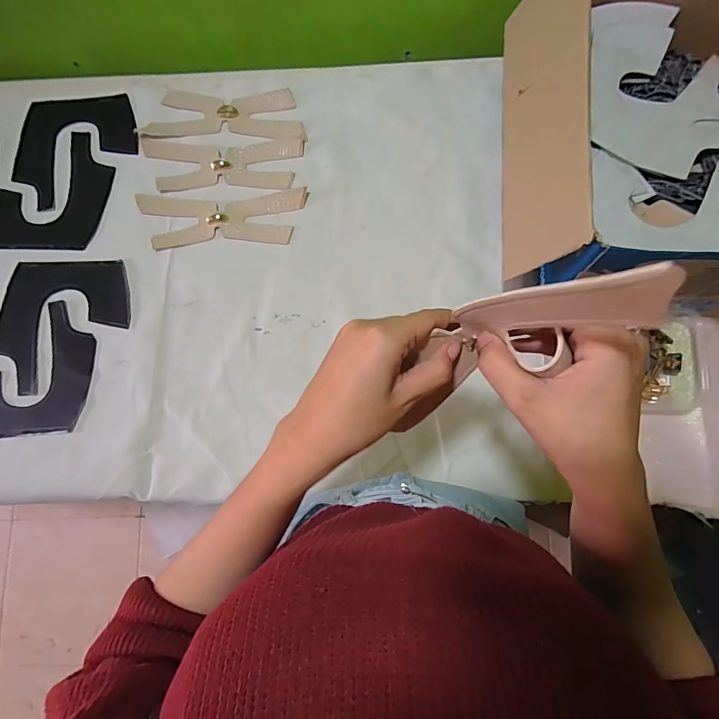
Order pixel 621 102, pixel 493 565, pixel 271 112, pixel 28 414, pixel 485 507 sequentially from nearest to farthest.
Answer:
pixel 493 565, pixel 485 507, pixel 621 102, pixel 28 414, pixel 271 112

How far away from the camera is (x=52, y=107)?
1.900 ft

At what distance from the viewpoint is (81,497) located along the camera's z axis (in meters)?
0.50

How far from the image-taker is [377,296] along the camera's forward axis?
1.779 ft

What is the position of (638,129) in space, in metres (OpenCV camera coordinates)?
(0.322, -0.265, 0.461)

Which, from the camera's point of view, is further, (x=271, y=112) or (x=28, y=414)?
(x=271, y=112)

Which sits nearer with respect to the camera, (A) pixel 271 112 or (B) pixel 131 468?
(B) pixel 131 468

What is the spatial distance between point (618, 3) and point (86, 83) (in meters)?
0.71

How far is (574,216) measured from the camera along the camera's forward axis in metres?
0.37

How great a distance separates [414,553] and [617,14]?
62.9 centimetres

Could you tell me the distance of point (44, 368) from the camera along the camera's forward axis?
1.757 ft

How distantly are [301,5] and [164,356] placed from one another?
512 millimetres

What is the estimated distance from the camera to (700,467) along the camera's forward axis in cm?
46.3

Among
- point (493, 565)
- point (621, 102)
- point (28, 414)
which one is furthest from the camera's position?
point (28, 414)

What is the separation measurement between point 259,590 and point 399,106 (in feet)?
1.99

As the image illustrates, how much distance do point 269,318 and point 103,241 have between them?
26.4 centimetres

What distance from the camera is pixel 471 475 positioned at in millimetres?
487

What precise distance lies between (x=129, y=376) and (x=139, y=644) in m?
0.35

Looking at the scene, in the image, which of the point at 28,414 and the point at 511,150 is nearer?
the point at 511,150

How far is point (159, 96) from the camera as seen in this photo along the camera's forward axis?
580mm

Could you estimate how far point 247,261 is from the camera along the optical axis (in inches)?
21.23

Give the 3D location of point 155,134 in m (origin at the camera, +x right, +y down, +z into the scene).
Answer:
(-0.295, -0.326, 0.577)

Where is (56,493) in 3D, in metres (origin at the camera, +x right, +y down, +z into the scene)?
(-0.382, 0.169, 0.504)
